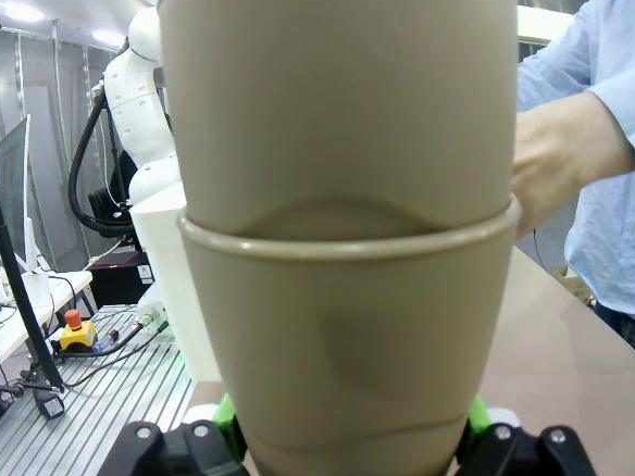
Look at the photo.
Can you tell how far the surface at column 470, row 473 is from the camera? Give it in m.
0.073 meters
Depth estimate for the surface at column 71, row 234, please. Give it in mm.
3553 millimeters
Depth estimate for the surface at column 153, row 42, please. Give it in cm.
67.6 centimeters
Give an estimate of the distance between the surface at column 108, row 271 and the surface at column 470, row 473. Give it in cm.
242.4 centimeters
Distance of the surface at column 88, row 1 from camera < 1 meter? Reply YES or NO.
NO
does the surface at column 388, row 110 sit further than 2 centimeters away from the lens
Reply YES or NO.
YES
